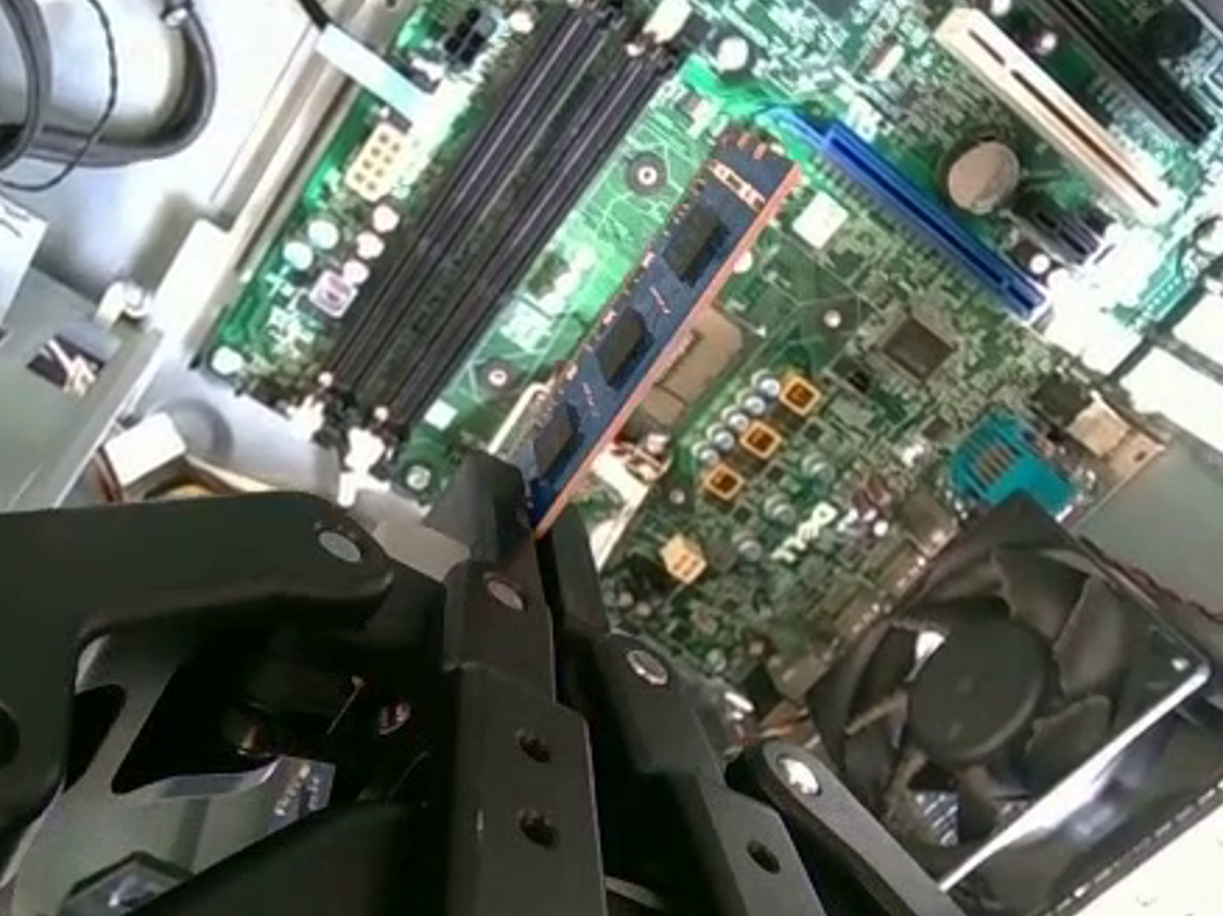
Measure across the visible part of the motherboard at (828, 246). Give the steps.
Physical span ≈ 25.0 cm
Edges: (419, 9), (1151, 433)
Span in the image = √((1151 − 419)² + (433 − 9)²) = 846 px
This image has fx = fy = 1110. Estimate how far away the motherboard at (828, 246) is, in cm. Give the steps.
Distance from the camera = focal length × physical span ÷ span in the image = 1110 × 25.0 ÷ 846 = 32.8 cm
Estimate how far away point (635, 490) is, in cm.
36.2
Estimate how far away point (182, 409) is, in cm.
36.3
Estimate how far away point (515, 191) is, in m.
0.318
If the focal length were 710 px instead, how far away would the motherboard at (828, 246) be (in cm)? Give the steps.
Distance from the camera = focal length × physical span ÷ span in the image = 710 × 25.0 ÷ 846 = 21.0 cm
